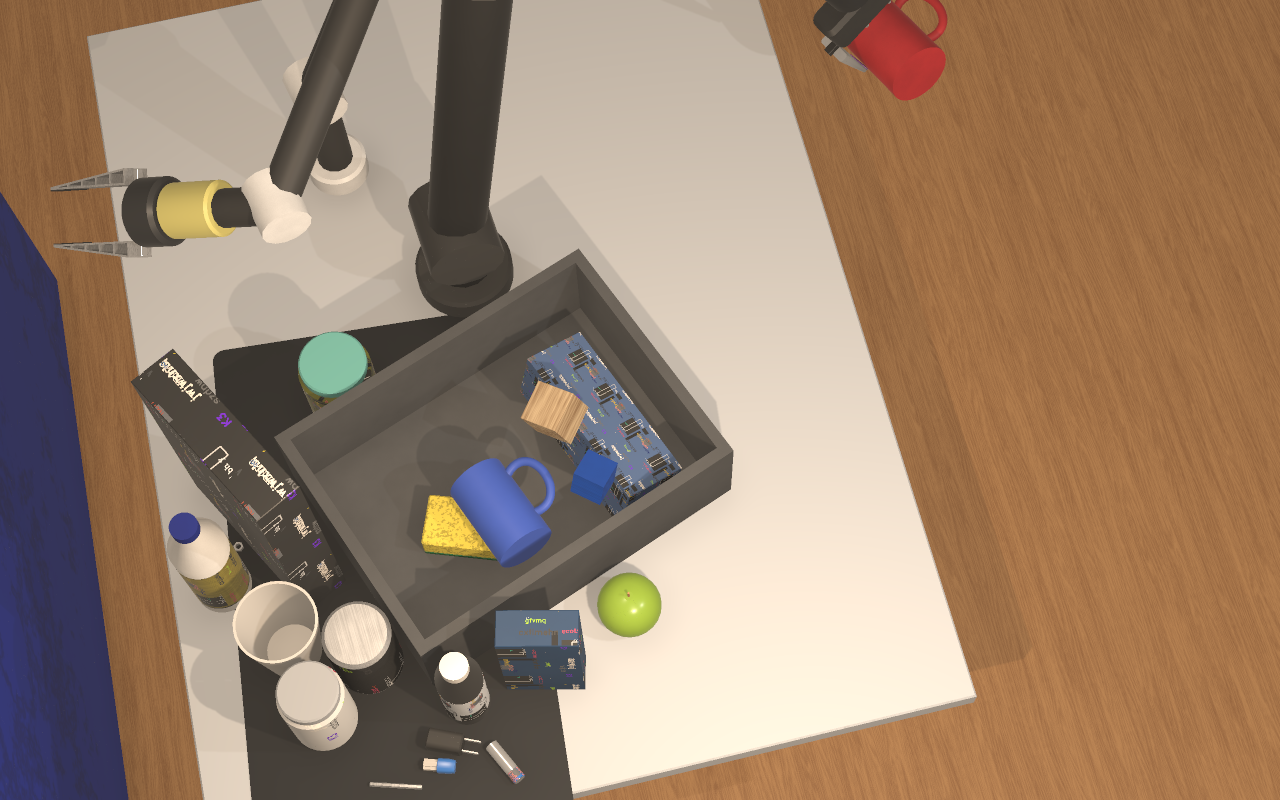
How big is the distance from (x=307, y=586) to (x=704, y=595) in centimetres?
43.6

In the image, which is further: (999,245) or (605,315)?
(999,245)

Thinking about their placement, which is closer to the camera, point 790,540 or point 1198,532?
point 790,540

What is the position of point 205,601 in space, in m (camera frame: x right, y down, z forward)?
(-0.477, 0.221, 2.185)

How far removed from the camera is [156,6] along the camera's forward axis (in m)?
3.261

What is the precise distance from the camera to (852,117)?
3156mm

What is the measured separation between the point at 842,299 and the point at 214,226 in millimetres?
733

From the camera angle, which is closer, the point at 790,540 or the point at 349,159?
the point at 790,540

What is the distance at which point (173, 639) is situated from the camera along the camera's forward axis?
284.0 centimetres

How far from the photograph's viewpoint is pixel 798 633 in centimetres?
219.7

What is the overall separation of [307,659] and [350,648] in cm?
7.3

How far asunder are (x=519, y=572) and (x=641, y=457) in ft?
0.625

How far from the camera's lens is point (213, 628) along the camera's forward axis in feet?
7.253

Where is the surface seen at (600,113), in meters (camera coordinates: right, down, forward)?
(-0.049, -0.354, 2.461)

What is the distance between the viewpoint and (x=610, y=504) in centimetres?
222.1

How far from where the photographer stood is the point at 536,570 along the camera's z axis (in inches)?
82.84

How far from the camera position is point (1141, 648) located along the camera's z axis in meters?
2.811
